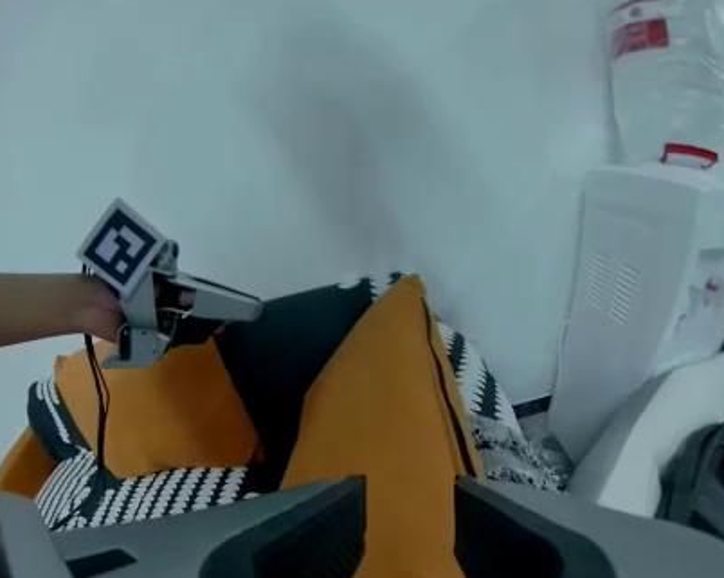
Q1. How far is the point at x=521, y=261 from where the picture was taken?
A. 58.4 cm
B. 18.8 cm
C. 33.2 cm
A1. A.

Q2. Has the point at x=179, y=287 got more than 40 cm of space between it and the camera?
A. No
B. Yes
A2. A.

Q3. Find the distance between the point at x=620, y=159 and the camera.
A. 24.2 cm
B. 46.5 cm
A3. B.

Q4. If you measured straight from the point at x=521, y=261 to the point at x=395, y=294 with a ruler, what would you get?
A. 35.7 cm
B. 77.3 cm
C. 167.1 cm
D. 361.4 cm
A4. A.

